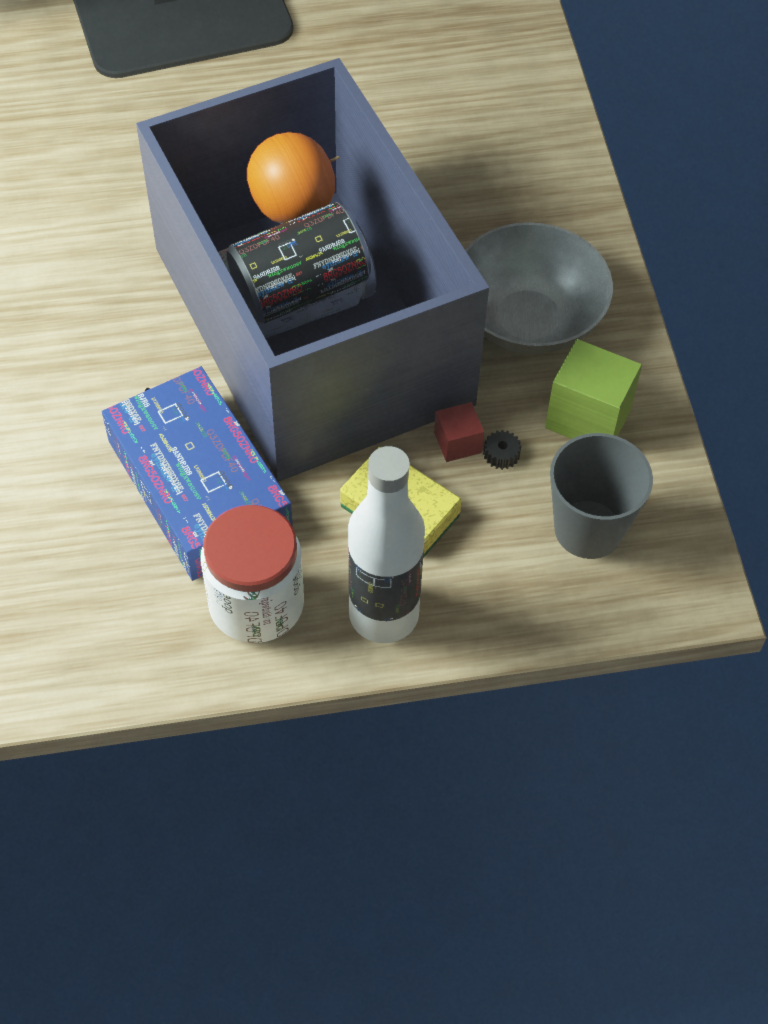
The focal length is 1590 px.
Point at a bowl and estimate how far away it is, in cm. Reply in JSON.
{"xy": [540, 286], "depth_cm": 154.1}
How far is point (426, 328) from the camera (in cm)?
133.4
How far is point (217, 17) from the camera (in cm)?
172.4
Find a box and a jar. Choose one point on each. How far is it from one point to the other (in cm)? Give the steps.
Box: at (189, 460), depth ≈ 137.5 cm
Jar: at (253, 573), depth ≈ 125.9 cm
Offset in the image plane ≈ 11.4 cm
Depth offset = 137.5 − 125.9 = 11.6 cm
Total distance = √(offset in the image plane² + depth offset²) = √(11.4² + 11.6²) = 16.3 cm
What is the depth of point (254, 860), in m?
2.053
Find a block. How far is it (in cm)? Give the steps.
Position in the image: (458, 432)
Edge pixels: (452, 407), (465, 456)
Apparent size = √((465 − 452)² + (456 − 407)²) = 51 px
Actual size ≈ 4.5 cm
Depth = focal length × actual size ÷ apparent size = 1590 × 4.5 ÷ 51 = 140.3 cm
